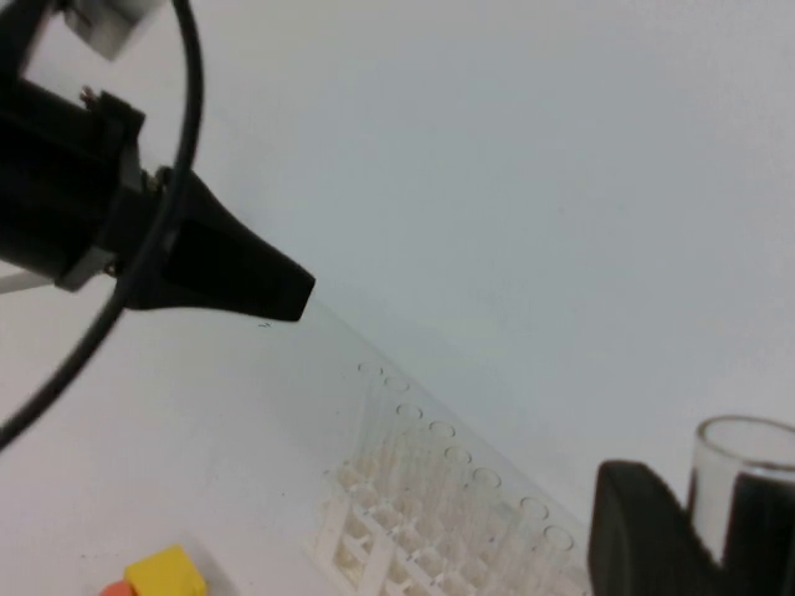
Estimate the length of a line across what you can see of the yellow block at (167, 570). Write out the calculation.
True span ~ 4.0 cm
Endpoints: (126, 570), (196, 570)
Span in the image = 196 - 126 = 70 px
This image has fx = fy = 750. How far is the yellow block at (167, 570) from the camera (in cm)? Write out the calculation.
Depth = focal length * true span / span in the image = 750 * 4.0 / 70 = 42.9 cm
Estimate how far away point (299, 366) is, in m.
0.66
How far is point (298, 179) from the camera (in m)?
0.72
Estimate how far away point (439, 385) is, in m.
0.67
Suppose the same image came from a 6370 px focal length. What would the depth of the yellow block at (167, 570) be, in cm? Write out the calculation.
Depth = focal length * true span / span in the image = 6370 * 4.0 / 70 = 364.0 cm
